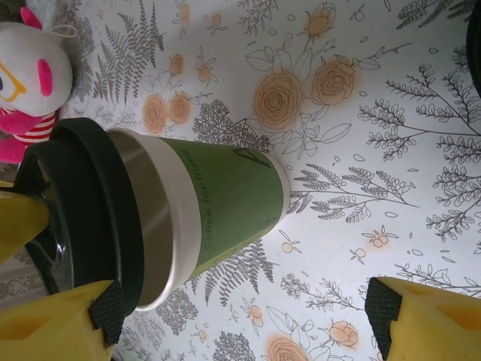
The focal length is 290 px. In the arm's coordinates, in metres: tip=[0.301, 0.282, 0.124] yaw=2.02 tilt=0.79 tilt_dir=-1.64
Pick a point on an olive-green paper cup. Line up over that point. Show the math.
Olive-green paper cup: at (225, 199)
Where the gripper would land: (365, 227)
Error right in the picture ≈ -0.040 m
Error up in the picture ≈ 0.023 m
Picture right, in the arm's axes = (cos(yaw), sin(yaw)) = (cos(2.02), sin(2.02)) = (-0.434, 0.901)
Picture up, in the arm's axes = (-sin(yaw), cos(yaw)) = (-0.901, -0.434)
Move = error right × picture right + error up × picture up = -0.040 × (-0.434, 0.901) + 0.023 × (-0.901, -0.434) = (-0.003, -0.046) m
Target = tip + move = (0.301, 0.282) + (-0.003, -0.046) = (0.298, 0.236) m
Distance to move = √((-0.003)² + (-0.046)²) = 0.046 m
Already lined up (within 0.02 m)? 0.046 ≥ 0.02, so no
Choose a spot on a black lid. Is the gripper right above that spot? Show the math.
Black lid: at (94, 218)
Where the gripper would land: (365, 227)
Error right in the picture ≈ -0.044 m
Error up in the picture ≈ 0.024 m
Picture right, in the arm's axes = (cos(yaw), sin(yaw)) = (cos(2.02), sin(2.02)) = (-0.434, 0.901)
Picture up, in the arm's axes = (-sin(yaw), cos(yaw)) = (-0.901, -0.434)
Move = error right × picture right + error up × picture up = -0.044 × (-0.434, 0.901) + 0.024 × (-0.901, -0.434) = (-0.003, -0.050) m
Target = tip + move = (0.301, 0.282) + (-0.003, -0.050) = (0.298, 0.232) m
Distance to move = √((-0.003)² + (-0.050)²) = 0.050 m
Lined up (within 0.02 m)? 0.050 ≥ 0.02, so no
